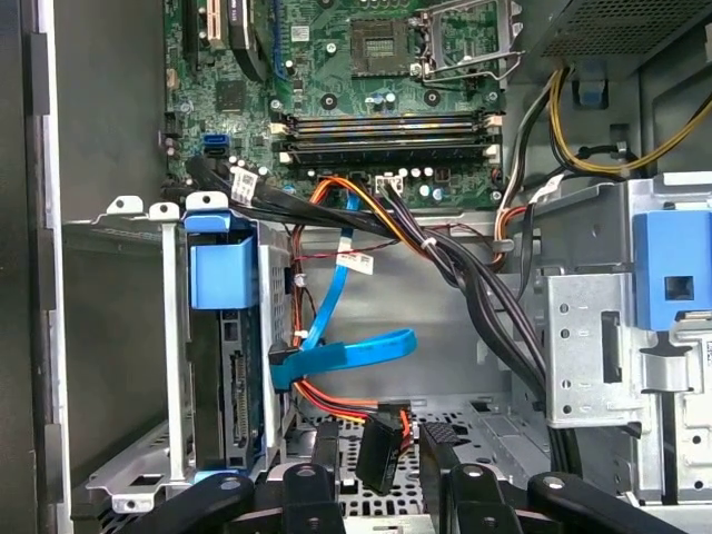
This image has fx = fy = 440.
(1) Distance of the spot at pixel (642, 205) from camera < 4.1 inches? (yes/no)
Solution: no
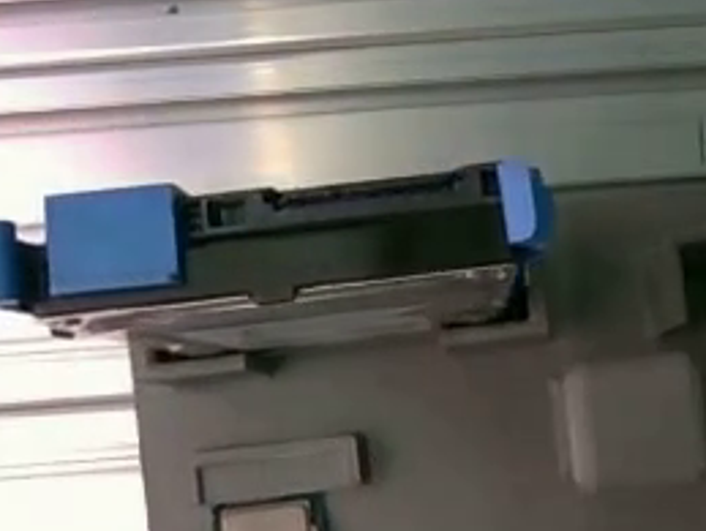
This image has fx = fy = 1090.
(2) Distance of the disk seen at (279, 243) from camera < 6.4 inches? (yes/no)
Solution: no
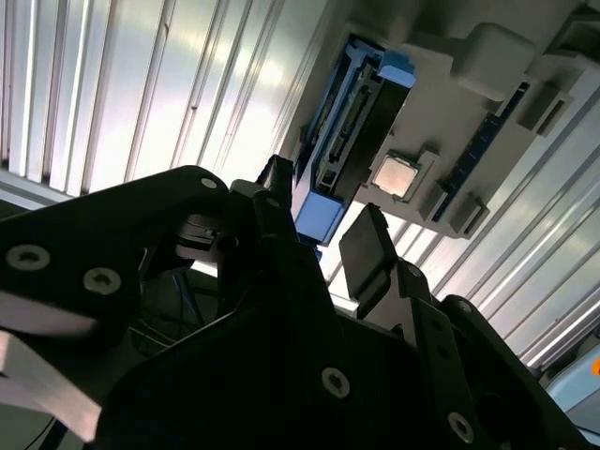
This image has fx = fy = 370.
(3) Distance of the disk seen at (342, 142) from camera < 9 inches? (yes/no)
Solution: yes
